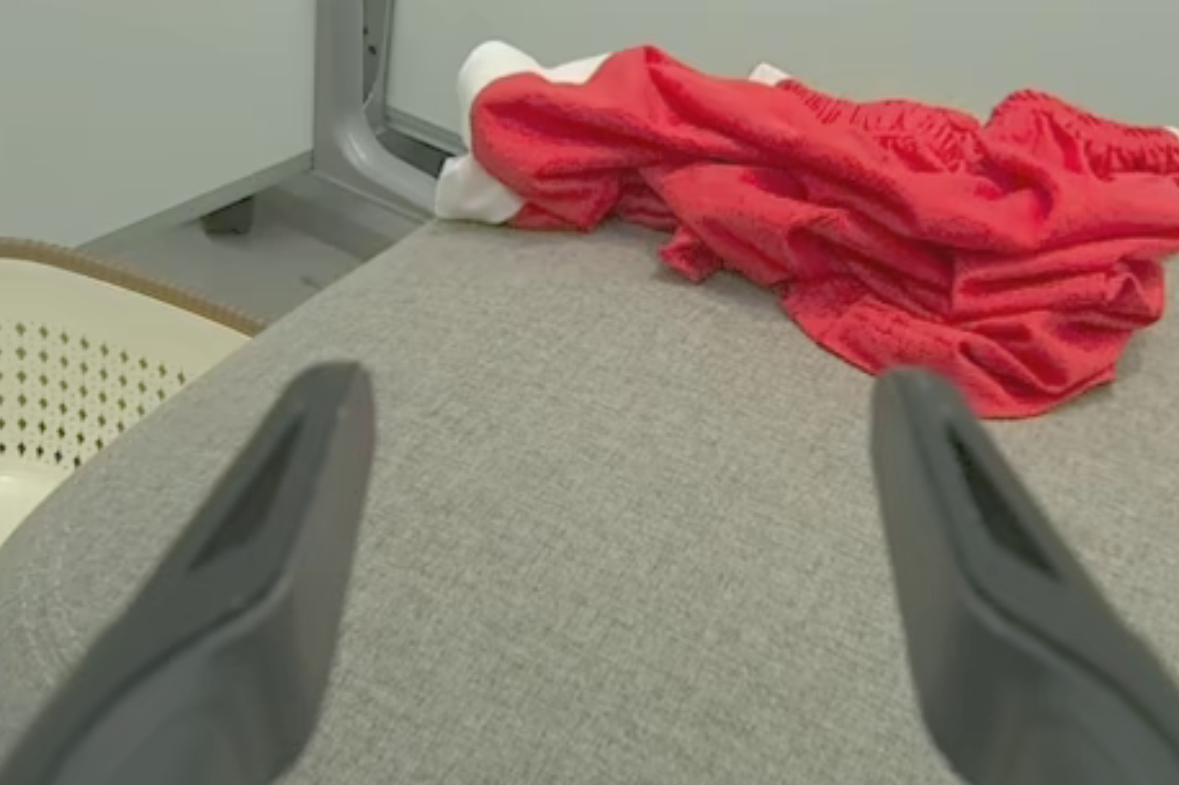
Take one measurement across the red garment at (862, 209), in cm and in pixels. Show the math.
Physical span ≈ 21.2 cm
Edge pixels: (477, 97), (1162, 297)
Span in pixels = √((1162 - 477)² + (297 - 97)²) = 714 px
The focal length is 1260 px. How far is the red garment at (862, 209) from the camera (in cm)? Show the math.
Depth = focal length · physical span / span in pixels = 1260 · 21.2 / 714 = 37.4 cm
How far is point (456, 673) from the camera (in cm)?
25.9
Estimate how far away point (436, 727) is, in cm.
25.1
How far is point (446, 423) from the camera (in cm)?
31.6
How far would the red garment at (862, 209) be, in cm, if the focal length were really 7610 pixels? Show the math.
Depth = focal length · physical span / span in pixels = 7610 · 21.2 / 714 = 226.0 cm
